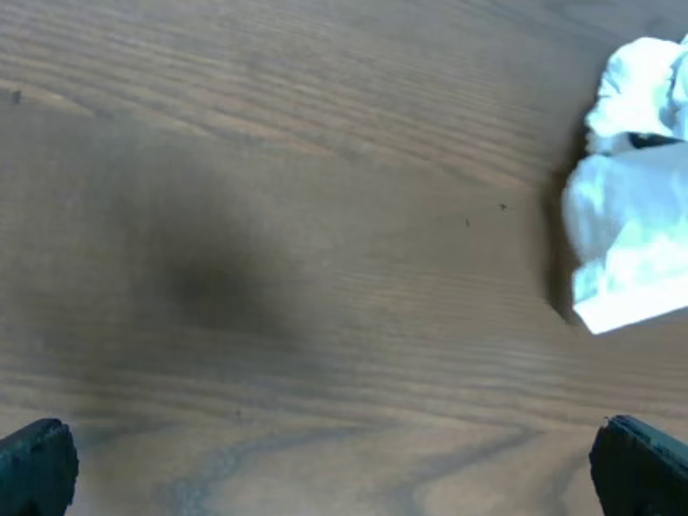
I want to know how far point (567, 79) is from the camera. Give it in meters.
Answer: 0.517 m
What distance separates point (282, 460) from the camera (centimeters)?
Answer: 28.6 cm
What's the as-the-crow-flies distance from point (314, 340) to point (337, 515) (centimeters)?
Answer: 9.2 cm
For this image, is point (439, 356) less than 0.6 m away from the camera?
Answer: Yes
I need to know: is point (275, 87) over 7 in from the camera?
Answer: Yes
